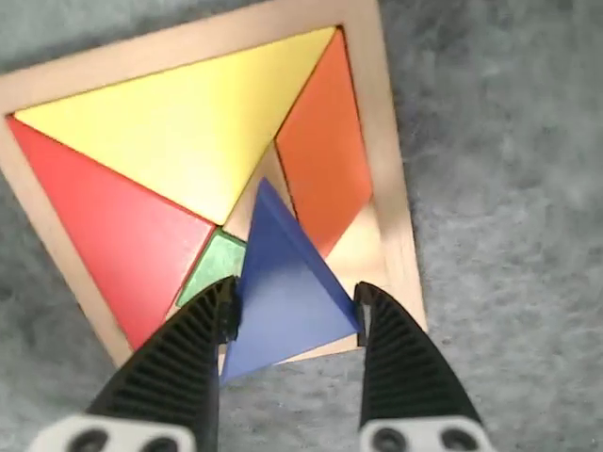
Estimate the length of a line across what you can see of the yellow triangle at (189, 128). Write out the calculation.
True size ≈ 4.9 cm
Endpoints: (174, 69), (215, 222)
Size in the image = √((215 − 174)² + (222 − 69)²) = 158 px
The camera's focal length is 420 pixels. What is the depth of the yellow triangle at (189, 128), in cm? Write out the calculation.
Depth = focal length × true size / size in the image = 420 × 4.9 / 158 = 13.0 cm
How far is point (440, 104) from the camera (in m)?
0.133
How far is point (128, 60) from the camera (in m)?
0.123
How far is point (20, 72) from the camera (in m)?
0.126
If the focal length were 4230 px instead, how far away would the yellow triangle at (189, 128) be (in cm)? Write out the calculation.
Depth = focal length × true size / size in the image = 4230 × 4.9 / 158 = 131.2 cm
